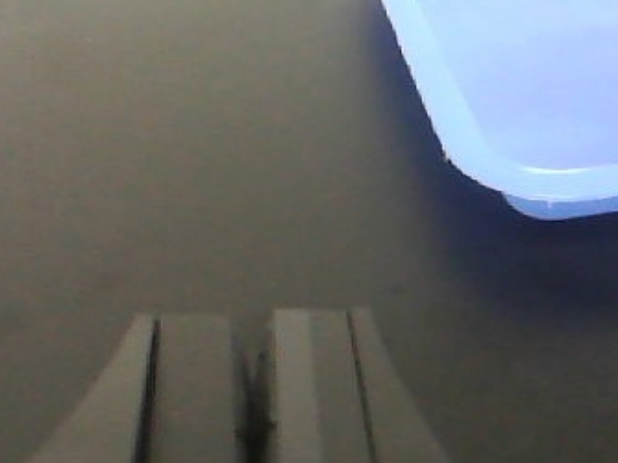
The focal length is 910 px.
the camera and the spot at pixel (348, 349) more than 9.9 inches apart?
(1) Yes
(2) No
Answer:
(2)
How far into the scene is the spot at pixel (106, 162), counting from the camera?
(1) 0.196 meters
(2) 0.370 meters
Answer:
(2)
